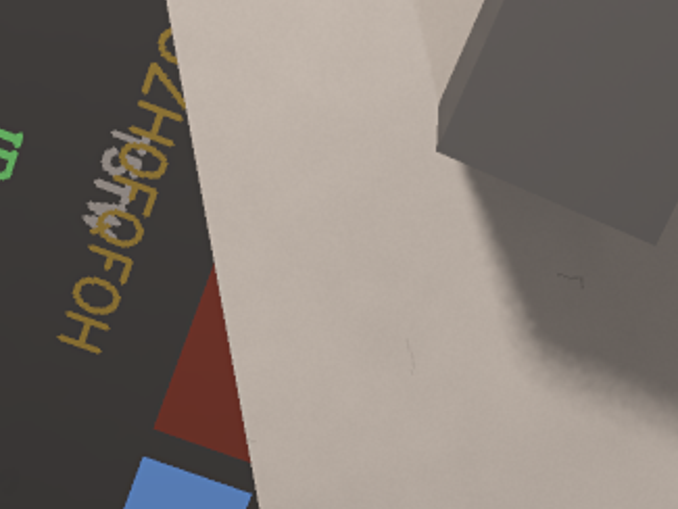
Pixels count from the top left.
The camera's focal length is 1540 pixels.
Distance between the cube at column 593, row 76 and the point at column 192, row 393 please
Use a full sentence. The straight-line distance between the cube at column 593, row 76 and the point at column 192, row 393 is 120 mm.
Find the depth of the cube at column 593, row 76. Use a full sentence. The cube at column 593, row 76 appears at a camera distance of 267 mm.
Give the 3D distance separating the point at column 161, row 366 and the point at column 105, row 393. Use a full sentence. From the point at column 161, row 366 to the point at column 105, row 393 it is 14 mm.
